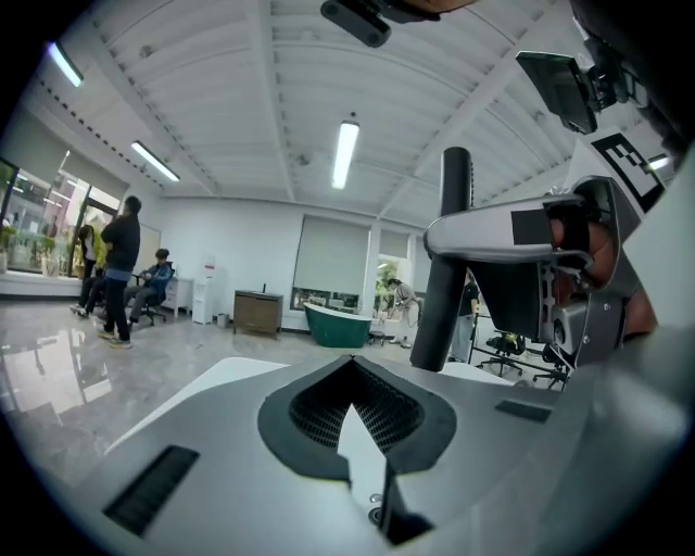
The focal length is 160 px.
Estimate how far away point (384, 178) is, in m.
2.431
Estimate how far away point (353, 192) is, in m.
2.946
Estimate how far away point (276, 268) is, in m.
3.123
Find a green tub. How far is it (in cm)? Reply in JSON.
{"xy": [339, 323], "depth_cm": 256.8}
